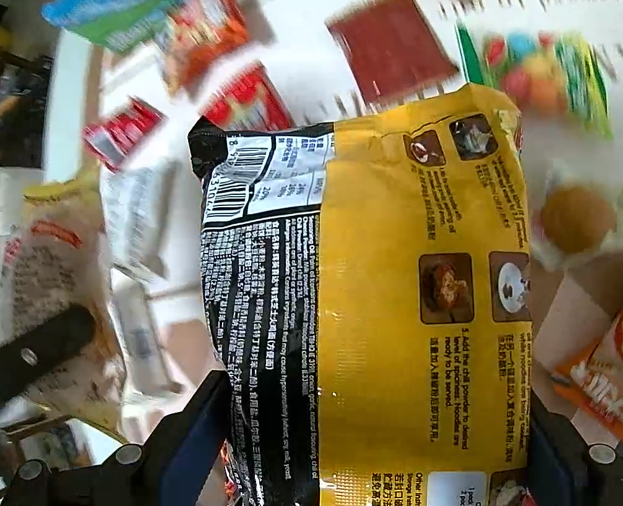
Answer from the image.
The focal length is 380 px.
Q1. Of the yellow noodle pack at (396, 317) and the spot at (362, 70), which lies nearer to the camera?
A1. the yellow noodle pack at (396, 317)

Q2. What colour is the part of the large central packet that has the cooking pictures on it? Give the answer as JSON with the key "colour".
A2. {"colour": "yellow"}

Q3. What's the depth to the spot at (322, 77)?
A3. approx. 9.9 in

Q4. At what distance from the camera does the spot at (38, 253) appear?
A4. approx. 6.2 in

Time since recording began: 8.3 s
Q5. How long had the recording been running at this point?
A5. 8.3 seconds

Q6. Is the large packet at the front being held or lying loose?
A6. It is being held between the gripper's dark fingers.

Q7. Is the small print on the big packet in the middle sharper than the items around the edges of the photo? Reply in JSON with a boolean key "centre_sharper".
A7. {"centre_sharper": true}

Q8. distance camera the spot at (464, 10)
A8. approx. 8.4 in

